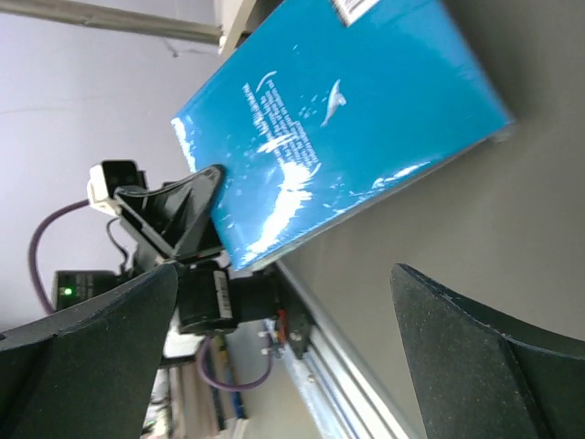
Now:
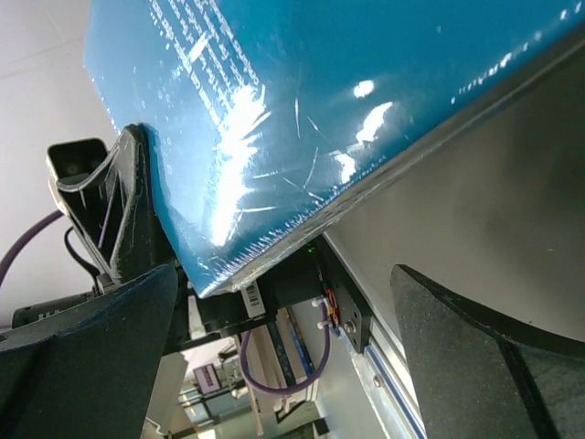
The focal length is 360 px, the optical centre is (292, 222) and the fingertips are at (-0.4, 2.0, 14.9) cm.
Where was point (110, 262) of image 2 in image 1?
[175, 245]
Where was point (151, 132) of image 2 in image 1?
[229, 170]
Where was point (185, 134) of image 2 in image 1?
[259, 176]
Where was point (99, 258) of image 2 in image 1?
[158, 242]
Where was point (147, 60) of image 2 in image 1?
[240, 135]
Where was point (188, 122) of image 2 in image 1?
[264, 170]
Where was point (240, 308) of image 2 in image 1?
[215, 310]
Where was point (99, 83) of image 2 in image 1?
[191, 136]
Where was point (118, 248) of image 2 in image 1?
[186, 236]
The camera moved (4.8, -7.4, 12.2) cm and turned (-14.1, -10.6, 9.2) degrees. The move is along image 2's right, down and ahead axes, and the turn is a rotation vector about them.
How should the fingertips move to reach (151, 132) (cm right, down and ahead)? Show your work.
In image 1: (229, 170)
Lens distortion: small
Corrected for the turn = (229, 170) rotated by (14.1, 10.6, -9.2) degrees = (279, 82)
Parallax in x = 279 - 151 = 128 px
Pixels from centre = 279 - 292 = -13 px
Depth = (focal length * move right - pixels from centre * move ahead) / parallax = (360 * 4.8 - (-13) * 12.2) / 128 = (1728 - (-158.6)) / 128 = 1886.6 / 128 = 14.7 cm
Right of the camera = (x - centre x) * depth / focal length = (151 - 292) * 14.7 / 360 = -5.8 cm
Down from the camera = (y - centre y) * depth / focal length = (132 - 222) * 14.7 / 360 = -3.7 cm
From the fingertips = (right, down, depth) - fingertips = (-5.8, -3.7, 14.7) - (-0.4, 2.0, 14.9) = (-5.4, -5.7, -0.2) cm
Between the fingers? no
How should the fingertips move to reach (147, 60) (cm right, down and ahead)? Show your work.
In image 1: (240, 135)
Lens distortion: small
Corrected for the turn = (240, 135) rotated by (14.1, 10.6, -9.2) degrees = (284, 40)
Parallax in x = 284 - 147 = 137 px
Pixels from centre = 284 - 292 = -8 px
Depth = (focal length * move right - pixels from centre * move ahead) / parallax = (360 * 4.8 - (-8) * 12.2) / 137 = (1728 - (-97.6)) / 137 = 1825.6 / 137 = 13.3 cm
Right of the camera = (x - centre x) * depth / focal length = (147 - 292) * 13.3 / 360 = -5.4 cm
Down from the camera = (y - centre y) * depth / focal length = (60 - 222) * 13.3 / 360 = -6.0 cm
From the fingertips = (right, down, depth) - fingertips = (-5.4, -6.0, 13.3) - (-0.4, 2.0, 14.9) = (-5.0, -8.0, -1.6) cm
Between the fingers? no
